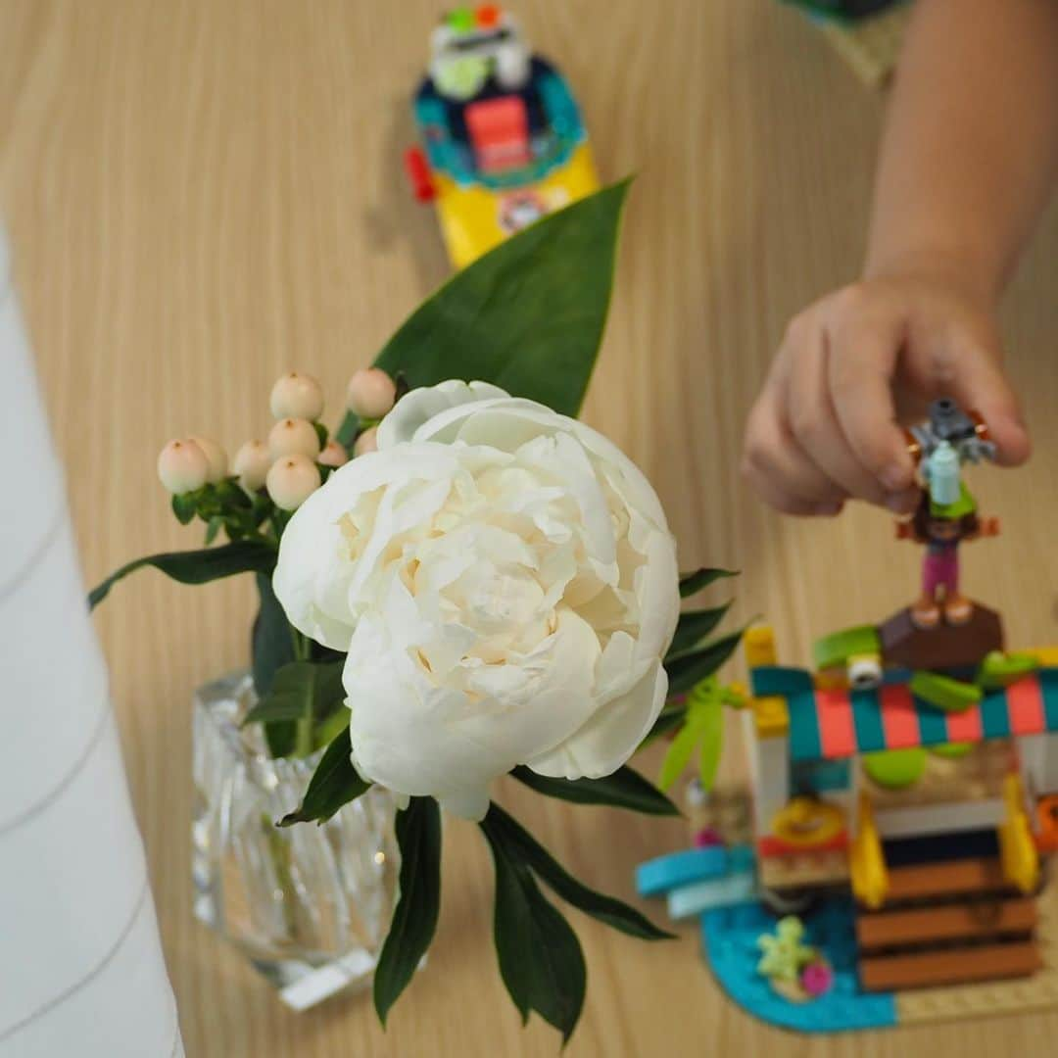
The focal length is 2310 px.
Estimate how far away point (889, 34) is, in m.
0.694
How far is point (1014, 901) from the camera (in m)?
0.541
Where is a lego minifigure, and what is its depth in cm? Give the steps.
Position in the image: (946, 507)
Endpoints: (936, 626), (952, 400)
Span in the image = sqrt((952 - 936)**2 + (626 - 400)**2) = 227 px
Real span ~ 4.9 cm
Depth = focal length * real span / span in the image = 2310 * 4.9 / 227 = 49.9 cm
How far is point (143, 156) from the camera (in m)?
0.700
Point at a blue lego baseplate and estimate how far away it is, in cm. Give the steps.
Position in the image: (761, 995)
Endpoints: (701, 928), (894, 1013)
Span in the image = sqrt((894 - 701)**2 + (1013 - 928)**2) = 211 px
Real span ~ 5.0 cm
Depth = focal length * real span / span in the image = 2310 * 5.0 / 211 = 54.7 cm
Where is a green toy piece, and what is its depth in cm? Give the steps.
Position in the image: (700, 732)
Endpoints: (665, 790), (721, 684)
Span in the image = sqrt((721 - 665)**2 + (790 - 684)**2) = 120 px
Real span ~ 2.6 cm
Depth = focal length * real span / span in the image = 2310 * 2.6 / 120 = 50.0 cm
